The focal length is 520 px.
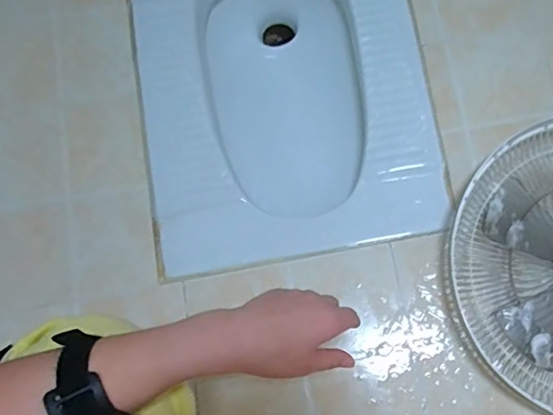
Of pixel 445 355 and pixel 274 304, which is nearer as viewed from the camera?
pixel 274 304

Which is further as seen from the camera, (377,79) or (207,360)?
(377,79)

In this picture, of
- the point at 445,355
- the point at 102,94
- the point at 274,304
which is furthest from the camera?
the point at 102,94

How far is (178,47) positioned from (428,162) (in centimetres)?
44.9

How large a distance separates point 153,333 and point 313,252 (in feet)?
1.34

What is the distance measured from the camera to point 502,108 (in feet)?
2.60

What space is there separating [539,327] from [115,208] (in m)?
0.64

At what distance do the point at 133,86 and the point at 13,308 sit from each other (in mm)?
376

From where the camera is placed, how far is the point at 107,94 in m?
0.90

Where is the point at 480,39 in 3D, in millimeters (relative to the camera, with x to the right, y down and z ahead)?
(334, -274, 830)

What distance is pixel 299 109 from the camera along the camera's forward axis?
3.467 feet

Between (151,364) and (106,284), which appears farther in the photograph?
(106,284)

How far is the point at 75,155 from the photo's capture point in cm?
87.8

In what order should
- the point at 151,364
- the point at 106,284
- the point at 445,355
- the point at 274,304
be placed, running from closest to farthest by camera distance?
the point at 151,364, the point at 274,304, the point at 445,355, the point at 106,284

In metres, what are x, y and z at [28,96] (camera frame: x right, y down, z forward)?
(-0.385, -0.172, 0.921)

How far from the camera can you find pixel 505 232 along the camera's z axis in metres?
0.68

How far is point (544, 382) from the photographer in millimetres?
632

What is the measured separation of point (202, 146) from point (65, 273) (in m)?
0.28

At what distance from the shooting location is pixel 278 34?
1.12m

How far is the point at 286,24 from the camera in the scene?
1.10 m

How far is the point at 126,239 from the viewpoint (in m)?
0.81

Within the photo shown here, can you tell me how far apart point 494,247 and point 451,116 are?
0.22 m

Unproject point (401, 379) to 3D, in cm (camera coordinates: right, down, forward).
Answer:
(17.5, 24.1, 70.0)
